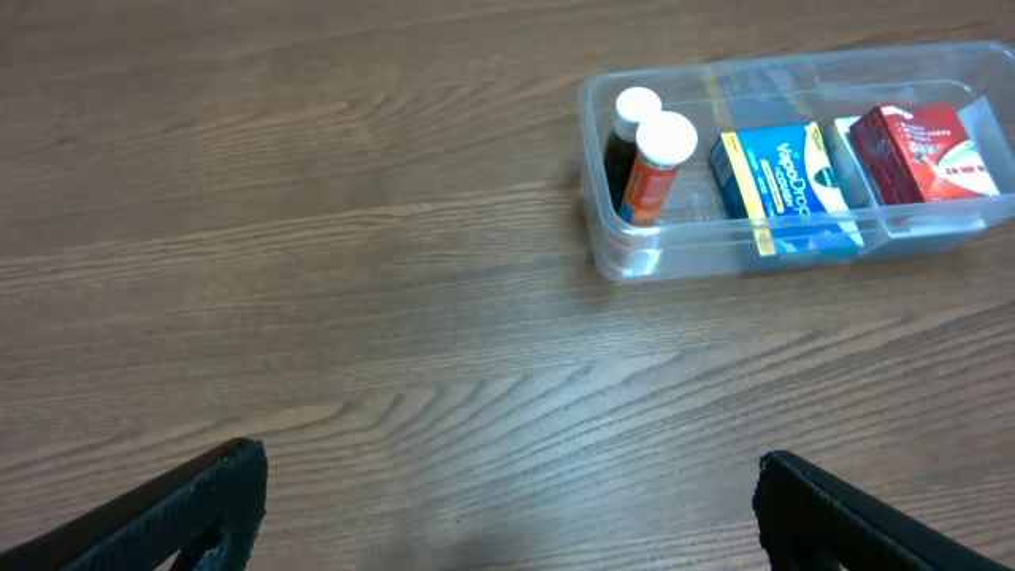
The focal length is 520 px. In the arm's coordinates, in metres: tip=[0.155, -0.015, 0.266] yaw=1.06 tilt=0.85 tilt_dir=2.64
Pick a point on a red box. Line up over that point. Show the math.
Red box: at (914, 148)
Spot straight below the gripper: (508, 493)
Gap right in the picture ≈ 0.283 m
Gap up in the picture ≈ 0.226 m
Picture right, in the arm's axes = (cos(yaw), sin(yaw)) = (cos(1.06), sin(1.06)) = (0.489, 0.872)
Picture up, in the arm's axes = (-sin(yaw), cos(yaw)) = (-0.872, 0.489)
Move = gap right · picture right + gap up · picture up = 0.283 · (0.489, 0.872) + 0.226 · (-0.872, 0.489) = (-0.059, 0.357) m
Goal = tip + move = (0.155, -0.015) + (-0.059, 0.357) = (0.096, 0.342) m
Distance to move = √((-0.059)² + 0.357²) = 0.362 m
Already lined up (within 0.02 m)? 0.362 ≥ 0.02, so no
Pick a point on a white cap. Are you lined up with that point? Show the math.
White cap: at (668, 134)
Spot straight below the gripper: (508, 493)
Gap right in the picture ≈ 0.090 m
Gap up in the picture ≈ 0.190 m
Picture right, in the arm's axes = (cos(yaw), sin(yaw)) = (cos(1.06), sin(1.06)) = (0.489, 0.872)
Picture up, in the arm's axes = (-sin(yaw), cos(yaw)) = (-0.872, 0.489)
Move = gap right · picture right + gap up · picture up = 0.090 · (0.489, 0.872) + 0.190 · (-0.872, 0.489) = (-0.122, 0.171) m
Goal = tip + move = (0.155, -0.015) + (-0.122, 0.171) = (0.033, 0.156) m
Distance to move = √((-0.122)² + 0.171²) = 0.210 m
Lined up (within 0.02 m)? 0.210 ≥ 0.02, so no
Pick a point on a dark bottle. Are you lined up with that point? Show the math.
Dark bottle: at (639, 103)
Spot straight below the gripper: (508, 493)
Gap right in the picture ≈ 0.083 m
Gap up in the picture ≈ 0.233 m
Picture right, in the arm's axes = (cos(yaw), sin(yaw)) = (cos(1.06), sin(1.06)) = (0.489, 0.872)
Picture up, in the arm's axes = (-sin(yaw), cos(yaw)) = (-0.872, 0.489)
Move = gap right · picture right + gap up · picture up = 0.083 · (0.489, 0.872) + 0.233 · (-0.872, 0.489) = (-0.163, 0.186) m
Goal = tip + move = (0.155, -0.015) + (-0.163, 0.186) = (-0.008, 0.171) m
Distance to move = √((-0.163)² + 0.186²) = 0.247 m
Lined up (within 0.02 m)? 0.247 ≥ 0.02, so no
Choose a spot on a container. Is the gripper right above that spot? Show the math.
Container: at (749, 94)
Spot straight below the gripper: (508, 493)
Gap right in the picture ≈ 0.180 m
Gap up in the picture ≈ 0.281 m
Picture right, in the arm's axes = (cos(yaw), sin(yaw)) = (cos(1.06), sin(1.06)) = (0.489, 0.872)
Picture up, in the arm's axes = (-sin(yaw), cos(yaw)) = (-0.872, 0.489)
Move = gap right · picture right + gap up · picture up = 0.180 · (0.489, 0.872) + 0.281 · (-0.872, 0.489) = (-0.157, 0.294) m
Goal = tip + move = (0.155, -0.015) + (-0.157, 0.294) = (-0.002, 0.279) m
Distance to move = √((-0.157)² + 0.294²) = 0.333 m
Lined up (within 0.02 m)? 0.333 ≥ 0.02, so no
